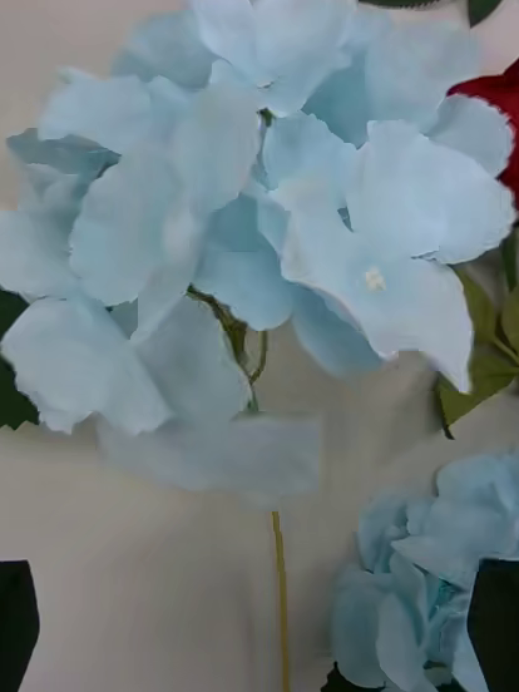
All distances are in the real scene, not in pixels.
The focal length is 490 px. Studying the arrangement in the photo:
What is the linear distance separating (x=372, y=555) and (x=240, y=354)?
0.116m

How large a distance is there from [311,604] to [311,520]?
0.125 ft

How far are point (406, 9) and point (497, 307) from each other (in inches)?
6.06

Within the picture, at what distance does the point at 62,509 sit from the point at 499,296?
0.227m

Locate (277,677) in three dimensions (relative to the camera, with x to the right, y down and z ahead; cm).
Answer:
(0.8, 14.6, 21.9)

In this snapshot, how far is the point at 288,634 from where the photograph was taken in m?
0.221

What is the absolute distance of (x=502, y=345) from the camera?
0.243 meters

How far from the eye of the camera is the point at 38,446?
185mm

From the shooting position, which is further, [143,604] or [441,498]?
[441,498]

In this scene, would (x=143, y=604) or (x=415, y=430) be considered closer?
(x=143, y=604)

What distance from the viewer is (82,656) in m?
0.192

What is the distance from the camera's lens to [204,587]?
208 millimetres

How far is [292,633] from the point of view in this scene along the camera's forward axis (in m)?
0.221

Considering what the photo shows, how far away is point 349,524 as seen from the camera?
229mm

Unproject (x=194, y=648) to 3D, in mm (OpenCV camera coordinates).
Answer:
(-27, 126, 207)

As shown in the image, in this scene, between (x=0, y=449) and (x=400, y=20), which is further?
(x=400, y=20)

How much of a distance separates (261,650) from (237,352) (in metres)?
0.130

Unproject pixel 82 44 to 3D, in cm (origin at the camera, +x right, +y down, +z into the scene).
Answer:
(-6.9, -11.8, 18.6)

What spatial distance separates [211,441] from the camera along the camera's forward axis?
201mm

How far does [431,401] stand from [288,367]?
78 mm

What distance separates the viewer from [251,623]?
215 mm
